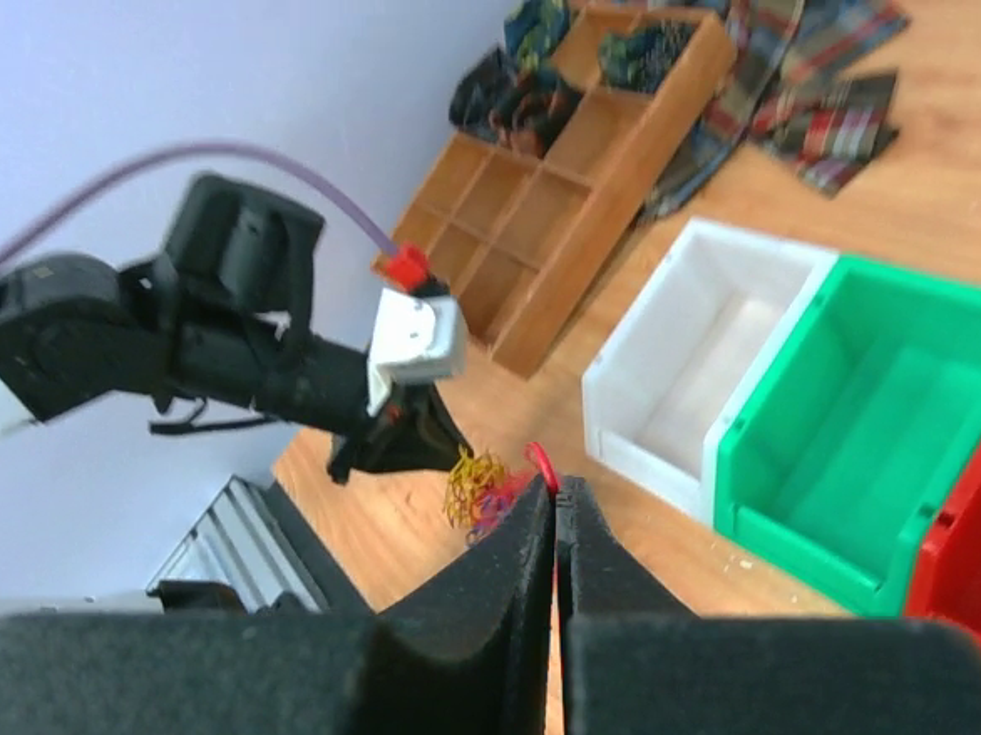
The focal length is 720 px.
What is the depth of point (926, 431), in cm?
43.5
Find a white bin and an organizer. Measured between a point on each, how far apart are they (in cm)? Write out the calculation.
White bin: at (683, 359), depth ≈ 55.0 cm
Organizer: at (886, 384), depth ≈ 46.1 cm
Gap across the image ≈ 12.1 cm
Depth gap = 55.0 − 46.1 = 8.9 cm
Straight-line distance = √(gap across the image² + depth gap²) = √(12.1² + 8.9²) = 15.0 cm
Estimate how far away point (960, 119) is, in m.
0.528
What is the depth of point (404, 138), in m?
0.791
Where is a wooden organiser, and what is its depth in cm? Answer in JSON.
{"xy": [516, 221], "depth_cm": 66.8}
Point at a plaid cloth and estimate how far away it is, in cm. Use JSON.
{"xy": [812, 116], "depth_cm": 58.6}
